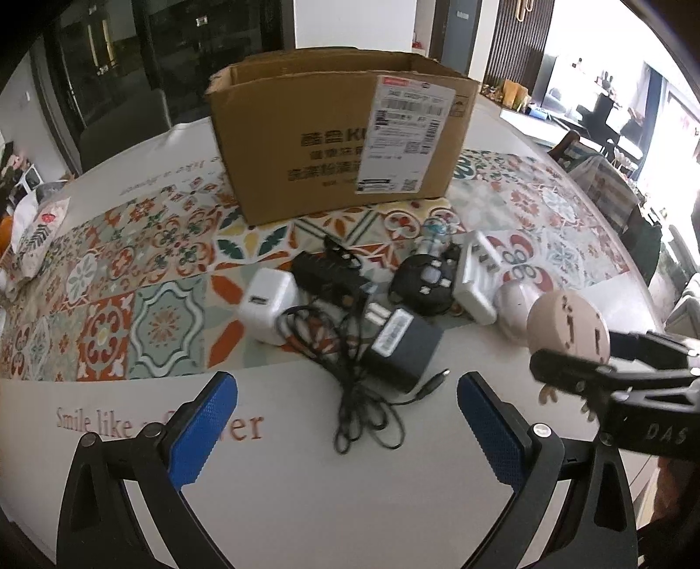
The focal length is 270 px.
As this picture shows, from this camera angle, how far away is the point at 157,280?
23.2 cm

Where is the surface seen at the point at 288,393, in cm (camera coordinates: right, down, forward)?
(-4.3, 7.0, 18.5)

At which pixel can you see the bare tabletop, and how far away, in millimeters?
(306,482), 153 millimeters

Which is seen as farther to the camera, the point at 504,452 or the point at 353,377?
the point at 353,377

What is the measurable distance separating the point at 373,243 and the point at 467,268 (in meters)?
0.09

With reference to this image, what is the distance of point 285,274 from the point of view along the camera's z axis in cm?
18.4

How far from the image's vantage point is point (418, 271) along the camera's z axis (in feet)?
0.69

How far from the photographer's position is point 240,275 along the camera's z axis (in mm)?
237

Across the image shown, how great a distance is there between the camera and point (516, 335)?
19.0 cm

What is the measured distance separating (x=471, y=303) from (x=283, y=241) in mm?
182

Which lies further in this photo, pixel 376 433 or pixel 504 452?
pixel 376 433

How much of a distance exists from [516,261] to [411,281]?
148 millimetres

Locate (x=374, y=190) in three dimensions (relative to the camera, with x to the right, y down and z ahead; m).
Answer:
(0.028, -0.111, 0.263)

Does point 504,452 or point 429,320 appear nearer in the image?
point 504,452

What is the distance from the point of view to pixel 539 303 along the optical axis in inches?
5.27

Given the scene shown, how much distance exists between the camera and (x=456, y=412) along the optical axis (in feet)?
0.59

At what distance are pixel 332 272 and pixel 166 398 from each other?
17.7 cm

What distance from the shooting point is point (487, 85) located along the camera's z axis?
1.66m
